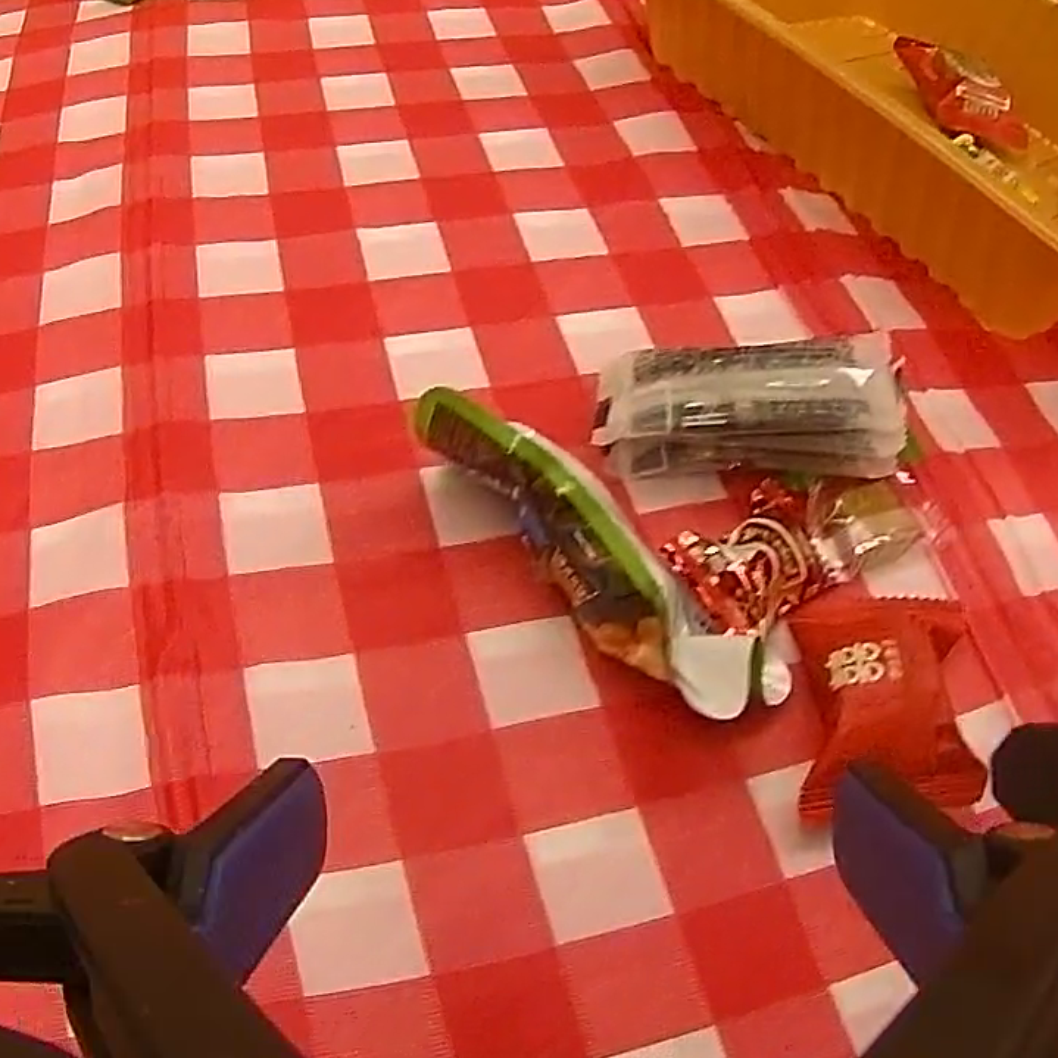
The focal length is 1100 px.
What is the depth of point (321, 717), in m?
0.256
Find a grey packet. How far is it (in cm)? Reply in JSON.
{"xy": [749, 411], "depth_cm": 30.1}
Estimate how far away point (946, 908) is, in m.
0.099
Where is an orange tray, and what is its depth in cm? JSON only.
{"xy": [817, 68], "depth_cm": 36.6}
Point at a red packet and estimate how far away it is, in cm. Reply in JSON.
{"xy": [885, 707], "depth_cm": 25.1}
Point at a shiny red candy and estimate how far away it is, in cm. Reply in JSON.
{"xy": [742, 567], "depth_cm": 28.0}
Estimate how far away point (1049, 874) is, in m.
0.090
